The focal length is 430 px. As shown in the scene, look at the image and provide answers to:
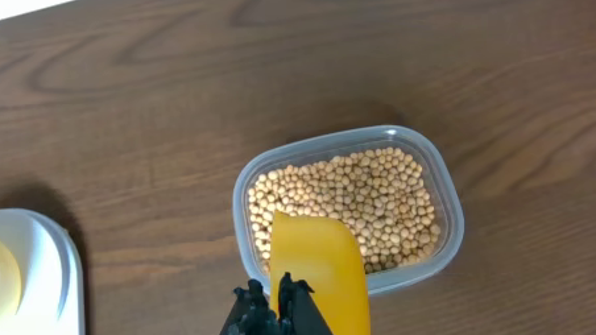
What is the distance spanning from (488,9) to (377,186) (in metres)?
0.26

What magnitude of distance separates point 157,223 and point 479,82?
338 mm

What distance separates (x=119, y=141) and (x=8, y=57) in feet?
0.62

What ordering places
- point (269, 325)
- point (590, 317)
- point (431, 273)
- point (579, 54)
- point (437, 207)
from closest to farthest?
point (269, 325) < point (431, 273) < point (437, 207) < point (590, 317) < point (579, 54)

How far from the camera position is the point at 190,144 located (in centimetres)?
41.8

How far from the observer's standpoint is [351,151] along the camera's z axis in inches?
13.64

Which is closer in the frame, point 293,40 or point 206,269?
point 206,269

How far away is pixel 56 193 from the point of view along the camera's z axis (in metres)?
0.40

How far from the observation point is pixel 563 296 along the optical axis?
357 millimetres

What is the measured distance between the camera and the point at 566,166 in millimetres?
397

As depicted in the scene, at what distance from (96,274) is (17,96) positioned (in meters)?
0.23

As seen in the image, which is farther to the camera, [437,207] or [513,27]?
[513,27]

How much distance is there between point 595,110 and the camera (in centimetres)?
41.7

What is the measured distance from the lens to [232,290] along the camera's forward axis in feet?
1.20

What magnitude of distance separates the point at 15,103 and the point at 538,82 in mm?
542

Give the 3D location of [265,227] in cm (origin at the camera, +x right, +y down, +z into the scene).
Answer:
(-2.5, 4.6, 32.6)

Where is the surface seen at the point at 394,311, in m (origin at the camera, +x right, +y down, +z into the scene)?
(0.078, 0.118, 0.356)

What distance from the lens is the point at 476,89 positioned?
1.414ft

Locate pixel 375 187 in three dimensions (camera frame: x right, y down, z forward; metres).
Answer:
(0.059, 0.016, 0.340)

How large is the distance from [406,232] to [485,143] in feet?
0.47

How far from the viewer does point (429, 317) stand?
0.35 meters

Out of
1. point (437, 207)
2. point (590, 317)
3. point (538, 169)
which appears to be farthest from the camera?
point (538, 169)

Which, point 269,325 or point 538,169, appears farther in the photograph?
point 538,169
